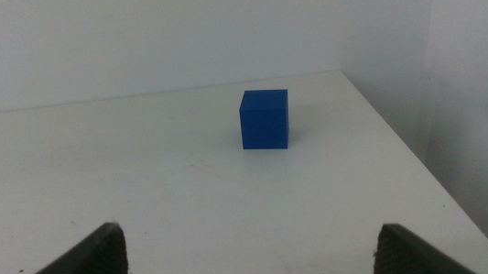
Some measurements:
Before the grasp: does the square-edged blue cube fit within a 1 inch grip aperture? No.
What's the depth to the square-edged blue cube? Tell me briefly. From the viewpoint of this photo, the square-edged blue cube is 17.2 inches away.
